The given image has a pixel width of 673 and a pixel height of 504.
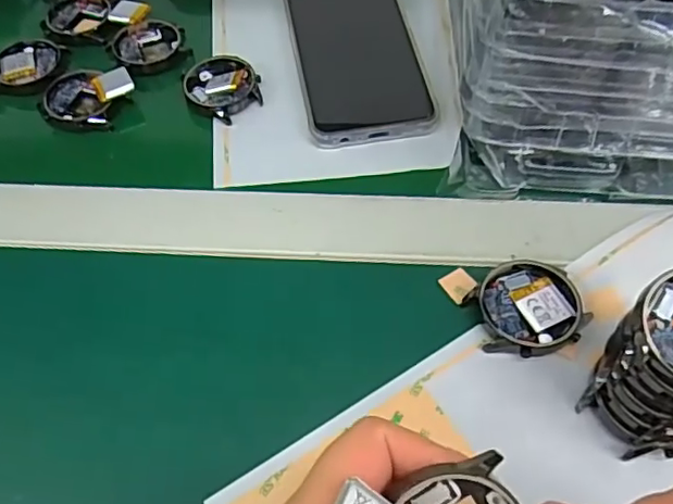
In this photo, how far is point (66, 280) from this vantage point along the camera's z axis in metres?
0.308

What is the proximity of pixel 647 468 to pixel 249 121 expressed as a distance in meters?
0.274

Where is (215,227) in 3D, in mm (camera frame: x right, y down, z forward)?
(-64, -13, 326)

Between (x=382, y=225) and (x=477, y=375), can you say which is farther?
(x=382, y=225)

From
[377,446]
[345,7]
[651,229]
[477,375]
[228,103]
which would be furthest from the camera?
[345,7]

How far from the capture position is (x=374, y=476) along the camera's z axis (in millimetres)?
187

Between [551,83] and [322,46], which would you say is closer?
[551,83]

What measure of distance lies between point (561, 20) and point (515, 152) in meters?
0.064

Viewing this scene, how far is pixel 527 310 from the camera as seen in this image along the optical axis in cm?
29.1

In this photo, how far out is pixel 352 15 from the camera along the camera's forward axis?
1.361 feet

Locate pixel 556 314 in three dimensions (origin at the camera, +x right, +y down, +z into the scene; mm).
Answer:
(100, 28, 288)

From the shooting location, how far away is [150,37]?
0.412m

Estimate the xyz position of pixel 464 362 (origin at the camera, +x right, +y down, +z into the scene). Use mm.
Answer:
(58, 50, 284)

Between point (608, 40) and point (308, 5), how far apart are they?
8.13 inches

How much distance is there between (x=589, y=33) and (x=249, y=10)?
0.783 feet

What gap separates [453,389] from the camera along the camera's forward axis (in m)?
0.277

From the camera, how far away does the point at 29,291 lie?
0.306 m

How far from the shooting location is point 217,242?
32.1cm

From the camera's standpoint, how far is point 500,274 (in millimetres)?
301

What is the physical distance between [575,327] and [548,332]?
0.012 m

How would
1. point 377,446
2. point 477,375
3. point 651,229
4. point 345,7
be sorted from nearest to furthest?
point 377,446
point 477,375
point 651,229
point 345,7

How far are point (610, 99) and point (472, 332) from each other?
5.11 inches

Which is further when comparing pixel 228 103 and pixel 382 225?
pixel 228 103
